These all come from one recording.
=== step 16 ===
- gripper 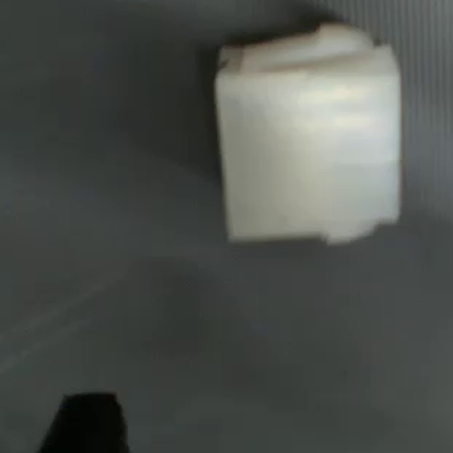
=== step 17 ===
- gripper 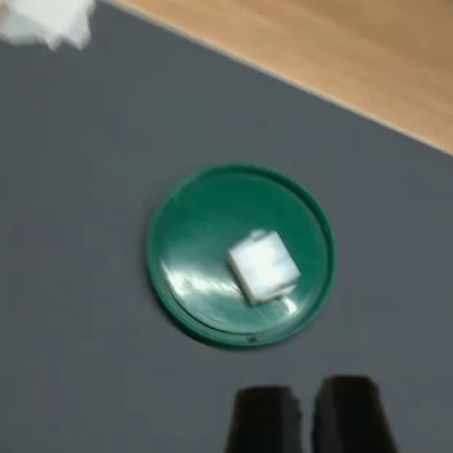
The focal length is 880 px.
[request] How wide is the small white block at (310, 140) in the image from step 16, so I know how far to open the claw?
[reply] 25 mm
